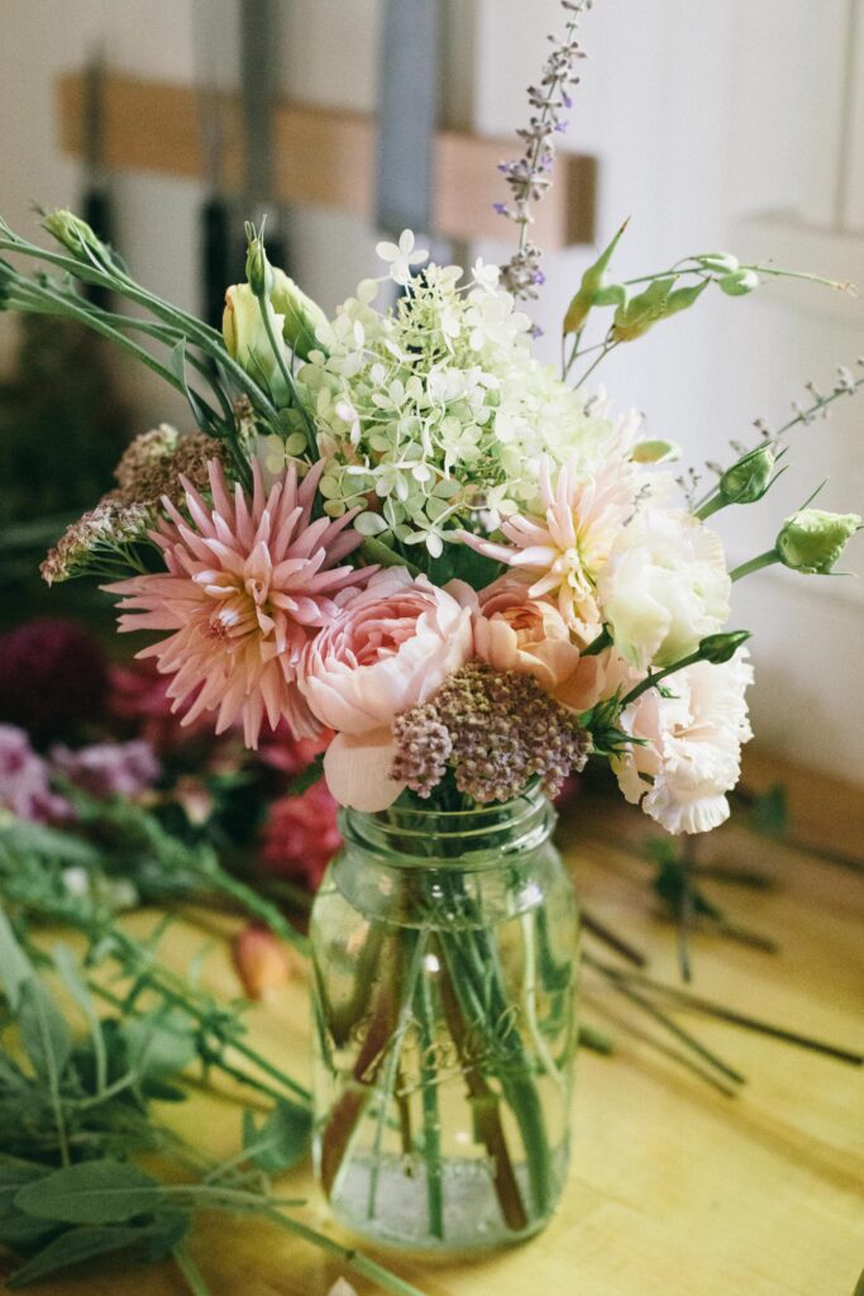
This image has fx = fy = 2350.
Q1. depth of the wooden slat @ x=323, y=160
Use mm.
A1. 1501 millimetres.

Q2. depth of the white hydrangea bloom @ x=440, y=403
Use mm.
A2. 828 millimetres.

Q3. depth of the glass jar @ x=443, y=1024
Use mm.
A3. 928 millimetres.

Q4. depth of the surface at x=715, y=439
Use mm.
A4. 1343 millimetres.

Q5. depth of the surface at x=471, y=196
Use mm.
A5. 1363 millimetres.

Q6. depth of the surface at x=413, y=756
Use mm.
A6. 791 millimetres.

